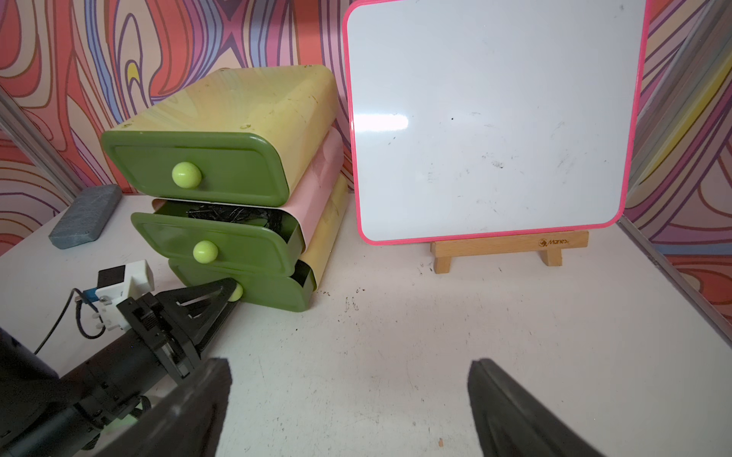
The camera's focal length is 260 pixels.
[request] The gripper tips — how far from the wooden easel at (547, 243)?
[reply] ~34.7 centimetres
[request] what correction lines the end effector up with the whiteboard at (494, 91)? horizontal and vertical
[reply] right by 17.0 centimetres, up by 8.8 centimetres
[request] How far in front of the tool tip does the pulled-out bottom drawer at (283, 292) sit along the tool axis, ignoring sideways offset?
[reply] ~19.4 centimetres
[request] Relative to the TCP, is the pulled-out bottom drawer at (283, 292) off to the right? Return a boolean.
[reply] false
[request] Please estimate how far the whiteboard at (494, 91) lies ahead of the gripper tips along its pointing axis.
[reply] ~28.9 centimetres
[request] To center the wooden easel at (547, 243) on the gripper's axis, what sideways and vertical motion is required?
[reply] right by 25.0 centimetres, down by 7.7 centimetres
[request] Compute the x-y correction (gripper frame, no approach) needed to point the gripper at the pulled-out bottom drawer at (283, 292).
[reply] left by 9.1 centimetres, down by 12.7 centimetres
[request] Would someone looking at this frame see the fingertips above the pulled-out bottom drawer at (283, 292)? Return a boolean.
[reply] false
